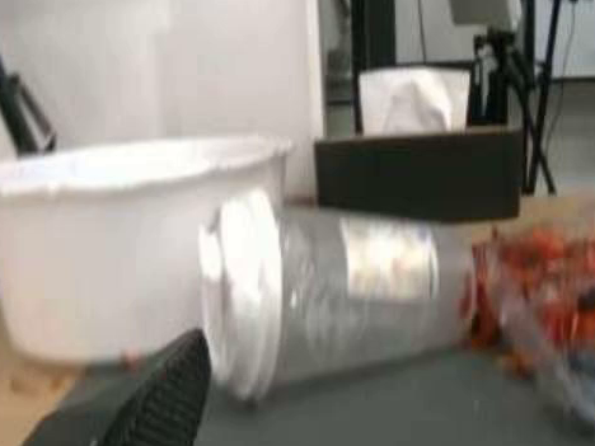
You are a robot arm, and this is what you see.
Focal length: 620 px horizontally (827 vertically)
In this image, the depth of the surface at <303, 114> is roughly 73.2 centimetres.
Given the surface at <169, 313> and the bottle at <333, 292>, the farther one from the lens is the surface at <169, 313>.
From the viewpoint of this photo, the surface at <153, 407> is 10.1 centimetres away.
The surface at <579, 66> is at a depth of 243.4 centimetres.
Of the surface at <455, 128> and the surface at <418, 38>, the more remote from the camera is the surface at <418, 38>.
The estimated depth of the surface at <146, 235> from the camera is 38.2 centimetres.
